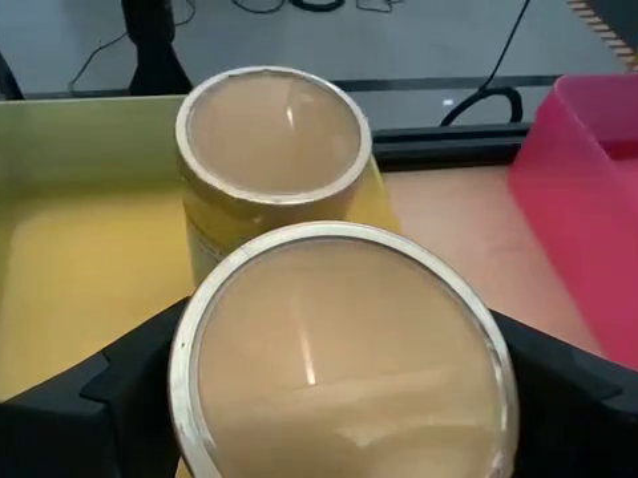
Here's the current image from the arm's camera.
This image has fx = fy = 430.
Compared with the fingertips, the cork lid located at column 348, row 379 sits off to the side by 0.3 centimetres right.
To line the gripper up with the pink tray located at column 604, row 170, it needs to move 14.7 centimetres right.
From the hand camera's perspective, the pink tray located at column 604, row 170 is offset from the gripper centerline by 1.9 centimetres up.
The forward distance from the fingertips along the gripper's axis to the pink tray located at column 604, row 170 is 10.7 centimetres.
